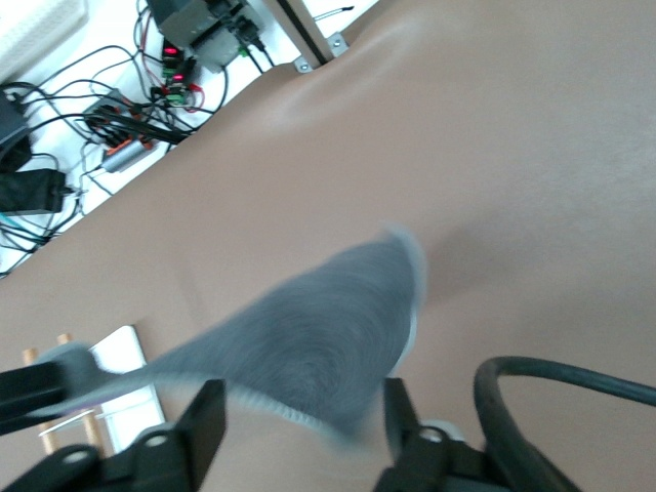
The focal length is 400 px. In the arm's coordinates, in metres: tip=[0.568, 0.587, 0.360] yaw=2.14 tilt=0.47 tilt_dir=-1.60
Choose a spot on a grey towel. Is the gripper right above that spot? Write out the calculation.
Grey towel: at (311, 353)
Going straight down, the gripper lands at: (349, 371)
Gap right in the image ≈ -0.015 m
Gap up in the image ≈ 0.011 m
Image right, in the arm's axes = (cos(yaw), sin(yaw)) = (cos(2.14), sin(2.14)) = (-0.539, 0.842)
Image up, in the arm's axes = (-sin(yaw), cos(yaw)) = (-0.842, -0.539)
Move = gap right × image right + gap up × image up = -0.015 × (-0.539, 0.842) + 0.011 × (-0.842, -0.539) = (-0.001, -0.019) m
Goal = tip + move = (0.568, 0.587) + (-0.001, -0.019) = (0.567, 0.568) m
Distance to move = √((-0.001)² + (-0.019)²) = 0.019 m
Lined up (within 0.02 m)? 0.019 < 0.02, so yes
